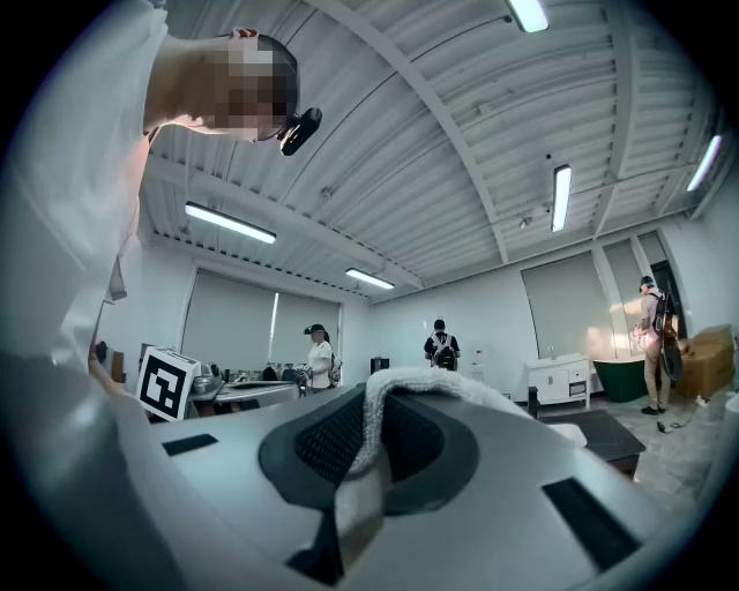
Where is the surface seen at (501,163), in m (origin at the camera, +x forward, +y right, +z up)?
(1.370, 1.396, 1.456)

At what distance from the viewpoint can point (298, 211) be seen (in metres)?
2.14

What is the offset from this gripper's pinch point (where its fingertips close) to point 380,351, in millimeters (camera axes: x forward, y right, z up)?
(4903, 195, -1587)

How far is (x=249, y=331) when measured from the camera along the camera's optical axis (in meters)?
3.37

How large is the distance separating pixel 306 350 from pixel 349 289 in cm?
206.0

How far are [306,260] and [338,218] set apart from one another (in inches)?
58.20

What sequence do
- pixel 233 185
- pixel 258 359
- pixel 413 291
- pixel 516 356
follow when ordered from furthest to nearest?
pixel 413 291, pixel 258 359, pixel 516 356, pixel 233 185

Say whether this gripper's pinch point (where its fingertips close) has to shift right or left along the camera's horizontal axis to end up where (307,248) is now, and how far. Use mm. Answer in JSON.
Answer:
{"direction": "left", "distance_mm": 1215}

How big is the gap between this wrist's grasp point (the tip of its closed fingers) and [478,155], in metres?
2.23

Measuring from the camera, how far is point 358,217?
91.21 inches

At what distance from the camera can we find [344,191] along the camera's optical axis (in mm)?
1872

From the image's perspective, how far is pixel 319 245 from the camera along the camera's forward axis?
2.96m

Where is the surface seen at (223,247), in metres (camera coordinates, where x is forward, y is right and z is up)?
(2.716, -2.945, 0.950)

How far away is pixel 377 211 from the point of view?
7.278ft

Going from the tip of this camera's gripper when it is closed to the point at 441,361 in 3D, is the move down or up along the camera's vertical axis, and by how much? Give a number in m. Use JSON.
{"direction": "down", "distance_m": 0.856}

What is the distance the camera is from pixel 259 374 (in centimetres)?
322.1

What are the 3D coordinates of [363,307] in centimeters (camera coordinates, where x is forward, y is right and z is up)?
(545.7, -34.4, -36.5)

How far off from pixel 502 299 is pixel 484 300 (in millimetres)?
388

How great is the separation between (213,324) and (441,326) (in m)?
4.40

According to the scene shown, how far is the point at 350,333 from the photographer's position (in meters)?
4.96

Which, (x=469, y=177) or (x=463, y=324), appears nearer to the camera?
(x=469, y=177)

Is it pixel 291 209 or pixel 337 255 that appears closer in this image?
pixel 291 209

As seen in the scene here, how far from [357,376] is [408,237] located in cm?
402.9

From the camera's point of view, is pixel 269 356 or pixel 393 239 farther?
pixel 269 356

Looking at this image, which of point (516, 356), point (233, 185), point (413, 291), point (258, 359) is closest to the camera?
point (233, 185)

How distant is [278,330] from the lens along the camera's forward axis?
3.84 m

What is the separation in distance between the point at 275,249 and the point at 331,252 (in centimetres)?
110.0
